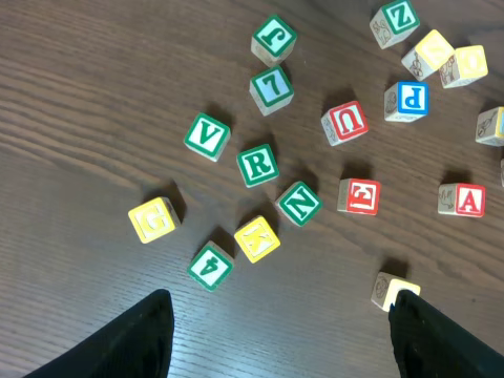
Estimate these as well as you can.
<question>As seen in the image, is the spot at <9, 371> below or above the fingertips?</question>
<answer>below</answer>
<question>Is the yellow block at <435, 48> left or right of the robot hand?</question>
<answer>right</answer>
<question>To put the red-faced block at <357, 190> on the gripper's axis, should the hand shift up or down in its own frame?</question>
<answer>down</answer>
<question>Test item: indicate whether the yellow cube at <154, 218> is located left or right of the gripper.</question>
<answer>left</answer>
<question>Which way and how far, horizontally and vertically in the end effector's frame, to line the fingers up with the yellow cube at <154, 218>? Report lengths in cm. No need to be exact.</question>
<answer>10 cm left, 8 cm down</answer>
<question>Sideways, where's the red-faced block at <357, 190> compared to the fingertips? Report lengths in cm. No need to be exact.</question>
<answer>7 cm right</answer>
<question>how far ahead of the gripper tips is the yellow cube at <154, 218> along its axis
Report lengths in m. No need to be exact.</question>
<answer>around 0.17 m</answer>
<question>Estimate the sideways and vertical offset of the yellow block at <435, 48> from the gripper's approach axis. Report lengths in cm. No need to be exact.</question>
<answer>15 cm right, 5 cm up</answer>
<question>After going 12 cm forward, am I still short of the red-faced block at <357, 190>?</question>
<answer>yep</answer>
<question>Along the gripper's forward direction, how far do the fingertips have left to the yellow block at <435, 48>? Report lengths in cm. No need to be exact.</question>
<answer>around 27 cm</answer>
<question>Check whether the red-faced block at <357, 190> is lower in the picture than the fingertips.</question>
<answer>nope</answer>
